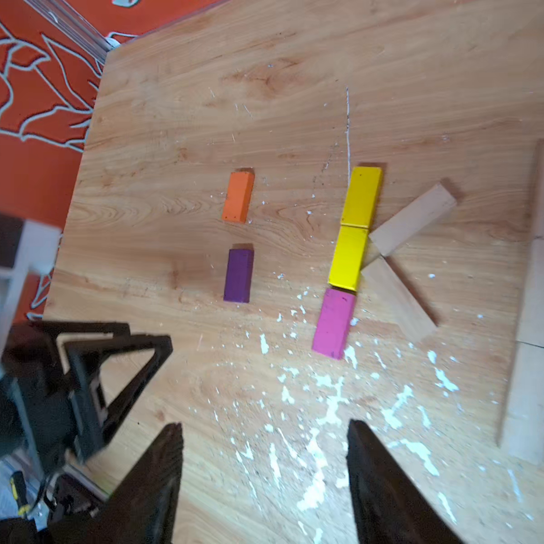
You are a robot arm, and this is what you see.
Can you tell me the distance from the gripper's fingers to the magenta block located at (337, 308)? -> 21.6 centimeters
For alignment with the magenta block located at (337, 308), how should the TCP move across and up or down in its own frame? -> 6.7 centimeters right / 8.1 centimeters down
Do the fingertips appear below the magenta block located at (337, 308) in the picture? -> yes
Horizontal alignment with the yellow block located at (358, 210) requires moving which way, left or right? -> right
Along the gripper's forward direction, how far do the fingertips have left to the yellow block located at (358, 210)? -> 23.9 centimeters
